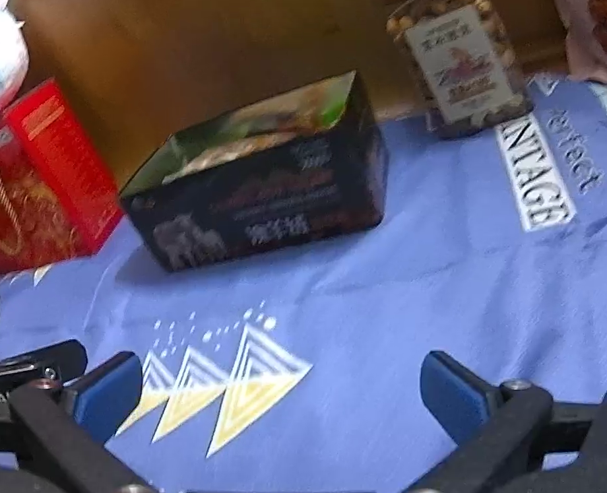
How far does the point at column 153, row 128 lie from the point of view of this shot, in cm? About 56.3 centimeters.
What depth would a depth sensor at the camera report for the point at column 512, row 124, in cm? It's 37.0 centimeters away.
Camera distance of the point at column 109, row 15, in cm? 47.1 centimeters from the camera.
